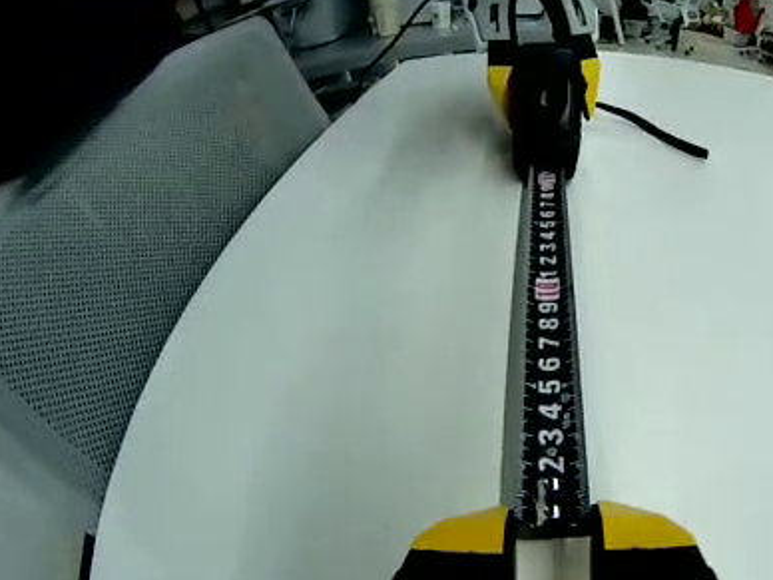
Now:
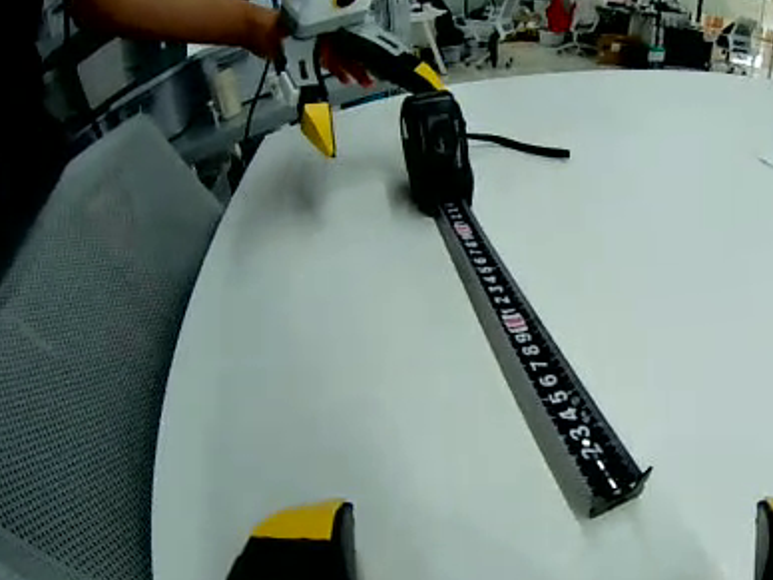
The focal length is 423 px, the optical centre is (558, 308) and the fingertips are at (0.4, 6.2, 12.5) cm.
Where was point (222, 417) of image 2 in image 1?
[233, 335]
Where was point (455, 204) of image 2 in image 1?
[553, 171]
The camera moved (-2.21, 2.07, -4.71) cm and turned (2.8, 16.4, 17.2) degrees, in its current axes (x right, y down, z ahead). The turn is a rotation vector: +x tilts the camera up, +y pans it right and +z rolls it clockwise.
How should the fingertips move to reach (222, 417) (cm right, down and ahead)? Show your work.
Match in image 1: (233, 335)
Lens distortion: large, but it mostly cancels out here
Corrected for the turn = (233, 335) rotated by (-2.8, -16.4, -17.2) degrees = (11, 519)
Disparity in x = 11 - 222 = -211 px
Pixels from centre = 11 - 558 = -547 px
Depth = (focal length * move right - pixels from centre * move ahead) / disparity = (423 * (-2.21) - (-547) * (-4.71)) / (-211) = (-934.83 - 2576.37) / (-211) = -3511.2 / (-211) = 16.6 cm
Right of the camera ~ -17.8 cm
Down from the camera ~ 5.8 cm
Offset = (right, down, depth) - fingertips = (-17.8, 5.8, 16.6) - (0.4, 6.2, 12.5) = (-18.2, -0.4, 4.1) cm
Between the fingers? no
